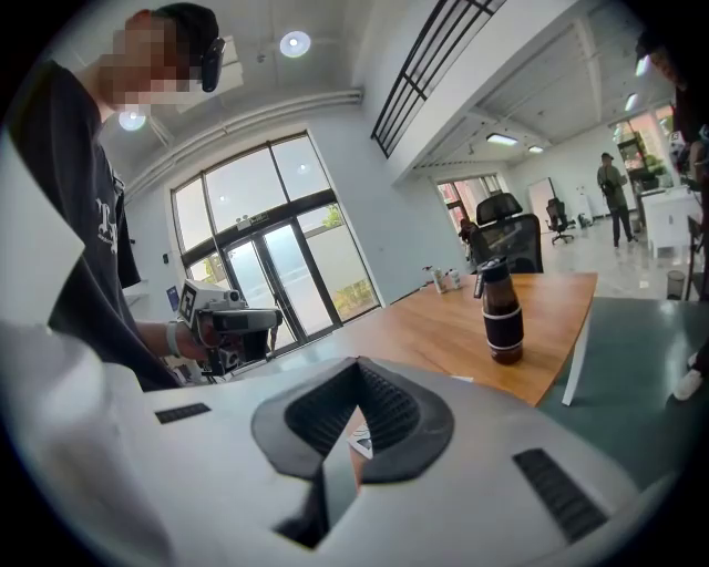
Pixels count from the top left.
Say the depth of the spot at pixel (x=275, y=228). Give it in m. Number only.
3.09
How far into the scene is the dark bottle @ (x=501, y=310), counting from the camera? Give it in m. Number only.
0.29
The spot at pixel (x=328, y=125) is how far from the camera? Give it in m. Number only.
3.04
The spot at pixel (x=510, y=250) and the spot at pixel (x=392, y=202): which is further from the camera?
spot at pixel (x=392, y=202)
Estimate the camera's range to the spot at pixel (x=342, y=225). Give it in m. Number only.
3.39
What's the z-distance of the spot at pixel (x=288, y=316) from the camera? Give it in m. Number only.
3.12
